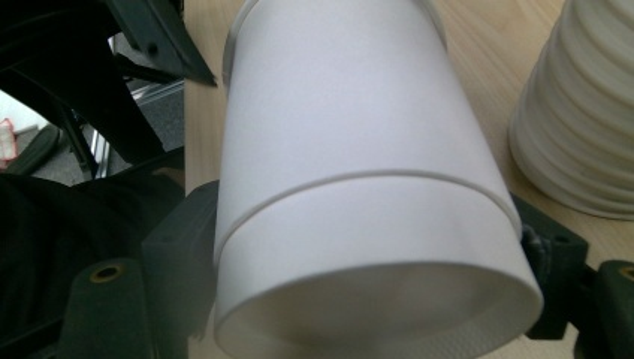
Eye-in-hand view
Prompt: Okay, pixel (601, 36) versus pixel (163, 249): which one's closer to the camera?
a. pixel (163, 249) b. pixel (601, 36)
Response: a

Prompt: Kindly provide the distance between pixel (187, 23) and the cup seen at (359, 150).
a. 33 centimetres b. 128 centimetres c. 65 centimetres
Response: a

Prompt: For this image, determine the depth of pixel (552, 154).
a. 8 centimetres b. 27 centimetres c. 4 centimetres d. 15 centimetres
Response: d

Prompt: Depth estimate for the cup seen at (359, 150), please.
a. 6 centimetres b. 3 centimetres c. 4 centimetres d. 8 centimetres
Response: a

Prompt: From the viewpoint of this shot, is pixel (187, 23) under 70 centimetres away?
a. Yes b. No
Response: a

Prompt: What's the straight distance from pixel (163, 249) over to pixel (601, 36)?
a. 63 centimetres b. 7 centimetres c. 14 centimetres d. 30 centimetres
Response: c

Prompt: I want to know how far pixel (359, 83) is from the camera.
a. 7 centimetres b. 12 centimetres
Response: a

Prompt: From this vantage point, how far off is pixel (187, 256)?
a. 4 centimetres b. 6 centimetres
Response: b

